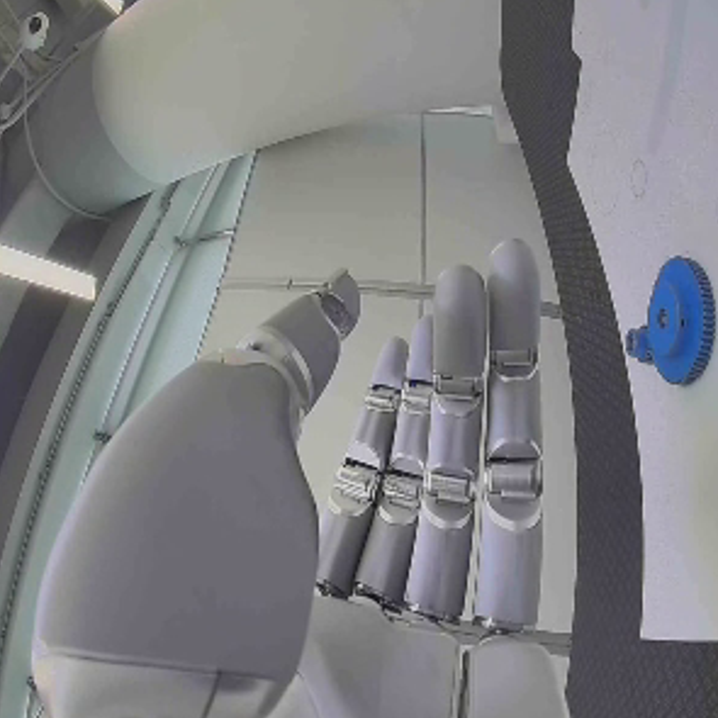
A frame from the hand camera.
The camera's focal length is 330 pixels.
shallower of the spot at (x=288, y=271) and the spot at (x=205, y=266): the spot at (x=288, y=271)
the spot at (x=303, y=171) depth estimate: 5.4 ft
estimated 3D distance, the spot at (x=64, y=466) to the spot at (x=205, y=266): 4.0 ft
the spot at (x=514, y=195) distance from viewpoint: 4.5 ft
the spot at (x=191, y=320) camera range: 5.5 ft
estimated 3D distance, the spot at (x=191, y=320) to the spot at (x=514, y=195): 5.6 ft
